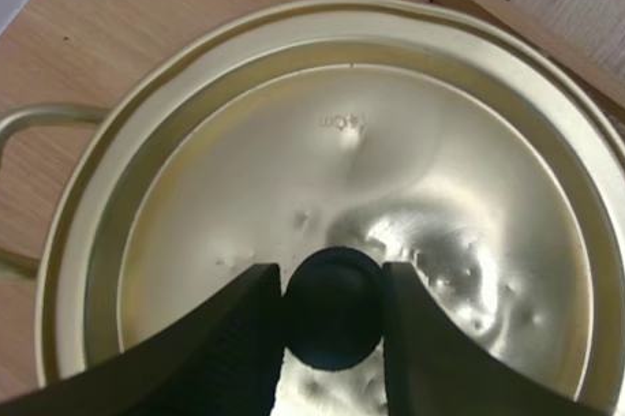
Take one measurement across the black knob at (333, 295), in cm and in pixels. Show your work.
Actual size ~ 2.9 cm
Edge pixels: (333, 247), (333, 371)
Size in the image = 371 - 247 = 124 px
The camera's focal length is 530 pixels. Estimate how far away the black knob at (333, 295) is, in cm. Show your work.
Distance from the camera = focal length * actual size / size in the image = 530 * 2.9 / 124 = 12.4 cm
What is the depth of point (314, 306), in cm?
12.3
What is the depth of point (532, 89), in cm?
14.6
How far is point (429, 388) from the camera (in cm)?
6.6
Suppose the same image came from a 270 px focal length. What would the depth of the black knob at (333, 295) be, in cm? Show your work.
Distance from the camera = focal length * actual size / size in the image = 270 * 2.9 / 124 = 6.3 cm
